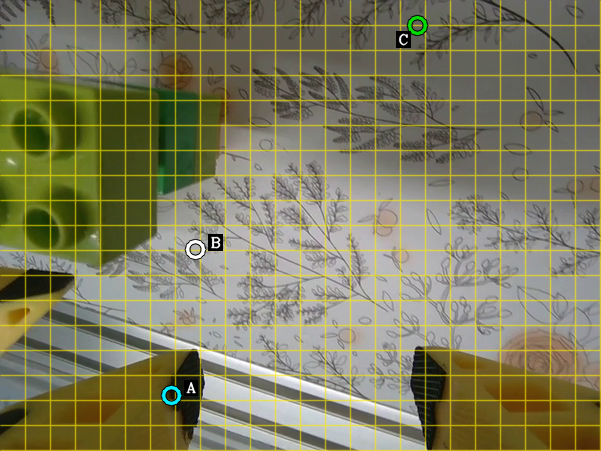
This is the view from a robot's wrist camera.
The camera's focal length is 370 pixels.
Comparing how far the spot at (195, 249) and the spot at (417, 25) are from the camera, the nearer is the spot at (417, 25).
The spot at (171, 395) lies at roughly eight centimetres from the camera.
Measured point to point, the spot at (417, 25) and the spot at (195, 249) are sixteen centimetres apart.
